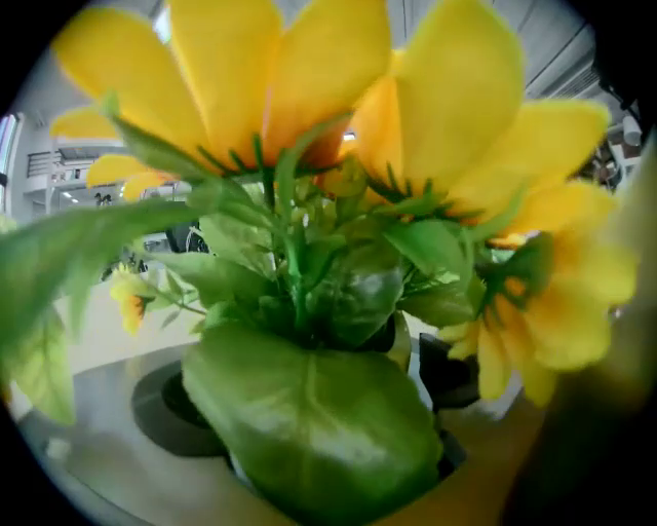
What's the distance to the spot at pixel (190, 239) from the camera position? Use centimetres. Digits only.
74
